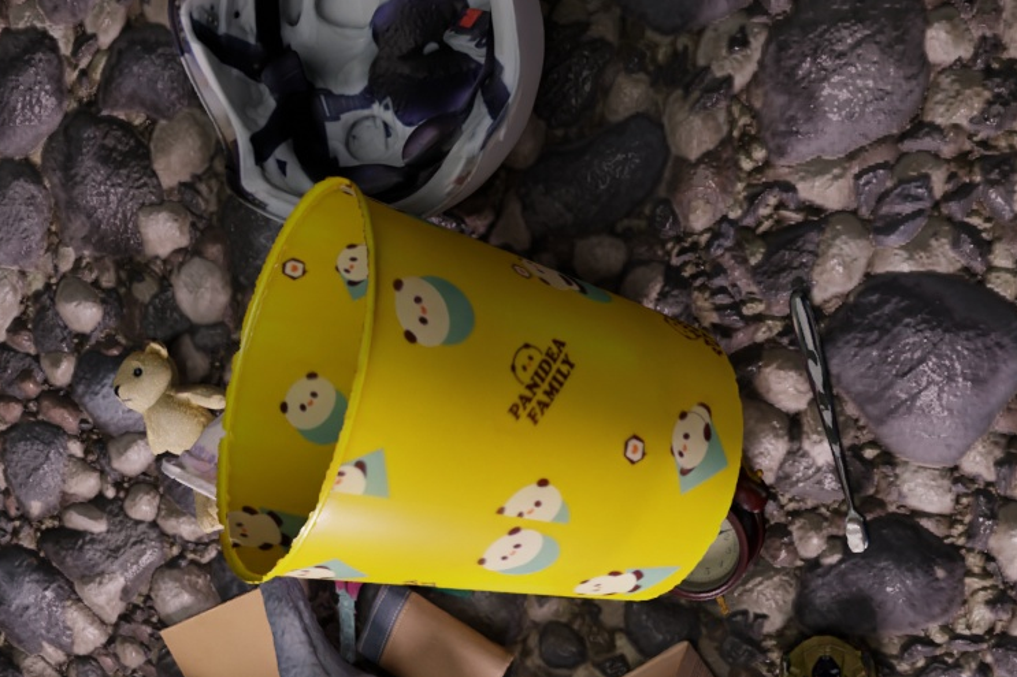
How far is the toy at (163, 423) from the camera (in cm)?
98.1
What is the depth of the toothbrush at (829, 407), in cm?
82.7
